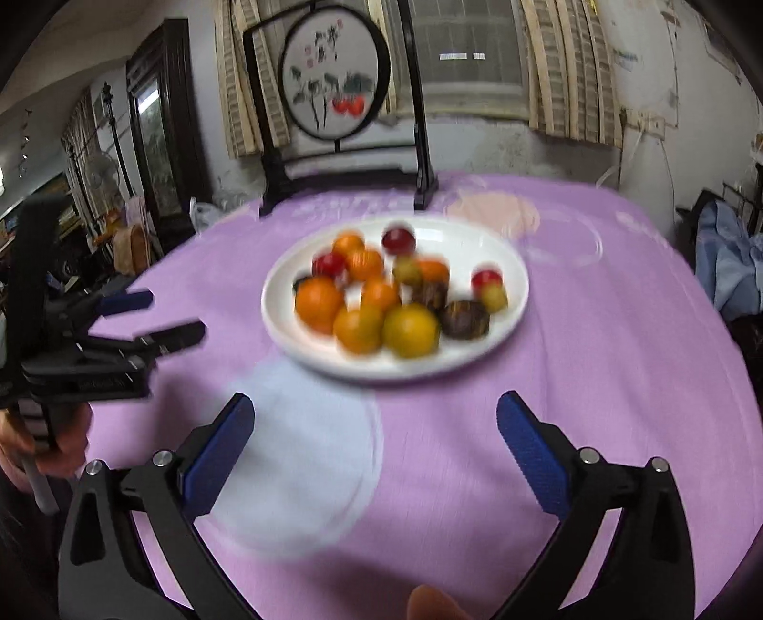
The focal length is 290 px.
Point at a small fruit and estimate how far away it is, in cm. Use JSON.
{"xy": [356, 328], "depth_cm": 20.8}
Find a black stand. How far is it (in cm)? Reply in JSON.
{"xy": [282, 186], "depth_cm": 58.5}
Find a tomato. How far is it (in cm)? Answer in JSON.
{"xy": [486, 276], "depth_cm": 24.7}
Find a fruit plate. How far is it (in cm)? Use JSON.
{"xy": [467, 246], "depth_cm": 31.8}
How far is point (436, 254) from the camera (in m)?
0.326
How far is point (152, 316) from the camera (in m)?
0.325
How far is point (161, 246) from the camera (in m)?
1.567
